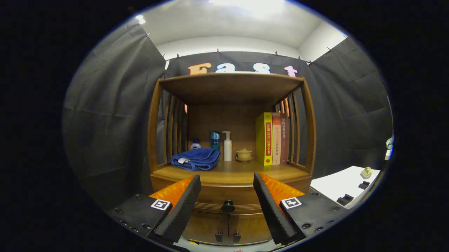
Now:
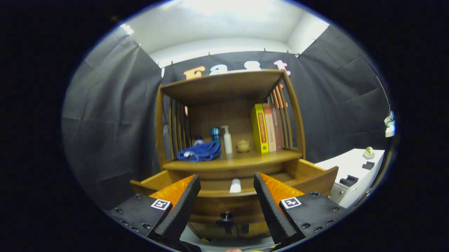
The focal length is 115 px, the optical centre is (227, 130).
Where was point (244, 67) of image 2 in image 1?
[253, 69]
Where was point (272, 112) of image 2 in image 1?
[281, 122]
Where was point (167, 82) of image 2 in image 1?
[170, 75]
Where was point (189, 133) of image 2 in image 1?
[186, 134]
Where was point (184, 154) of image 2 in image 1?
[179, 160]
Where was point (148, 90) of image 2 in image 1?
[148, 82]
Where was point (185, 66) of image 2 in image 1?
[191, 61]
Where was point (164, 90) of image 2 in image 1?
[163, 84]
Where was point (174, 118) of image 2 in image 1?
[171, 116]
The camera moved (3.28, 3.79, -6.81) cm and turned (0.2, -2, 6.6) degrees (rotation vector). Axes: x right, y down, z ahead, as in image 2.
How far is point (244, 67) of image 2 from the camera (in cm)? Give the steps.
Same point in image 1: (253, 69)
Lens distortion: too large to triangulate
Depth by eye ≈ 119.3 cm
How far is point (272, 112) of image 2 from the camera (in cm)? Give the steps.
Same point in image 1: (281, 122)
Lens distortion: too large to triangulate
Depth by eye ≈ 56.7 cm
